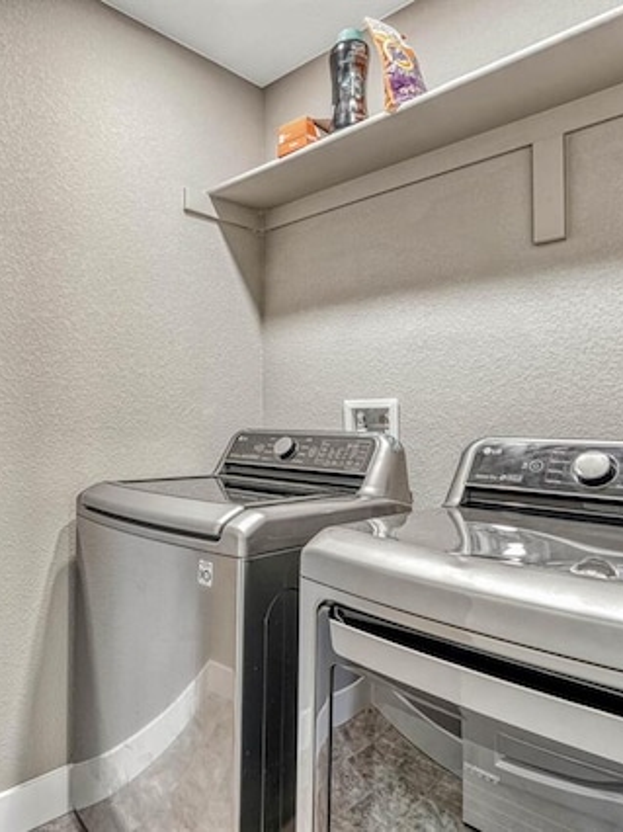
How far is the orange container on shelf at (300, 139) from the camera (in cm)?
167.6
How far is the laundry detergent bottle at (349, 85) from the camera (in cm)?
153.1
